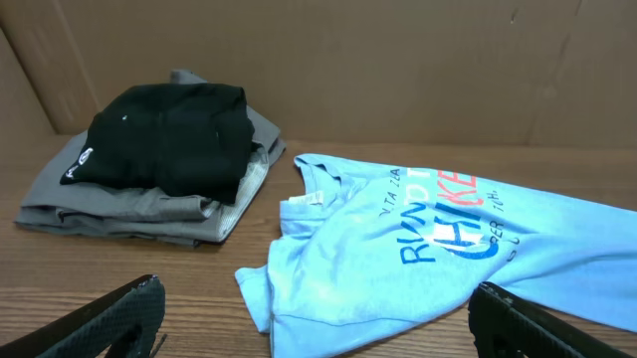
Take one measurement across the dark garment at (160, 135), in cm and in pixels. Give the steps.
True span ~ 20.4 cm
Edge pixels: (89, 127), (251, 147)
Apparent span = sqrt((251 - 89)**2 + (147 - 127)**2) = 163 px
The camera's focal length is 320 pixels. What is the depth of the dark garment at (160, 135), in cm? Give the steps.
Distance = focal length * true span / apparent span = 320 * 20.4 / 163 = 40.0 cm
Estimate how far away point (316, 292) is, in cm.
29.2
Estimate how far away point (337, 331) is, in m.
0.264
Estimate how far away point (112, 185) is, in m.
0.369
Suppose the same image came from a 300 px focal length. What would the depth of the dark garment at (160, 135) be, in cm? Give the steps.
Distance = focal length * true span / apparent span = 300 * 20.4 / 163 = 37.5 cm
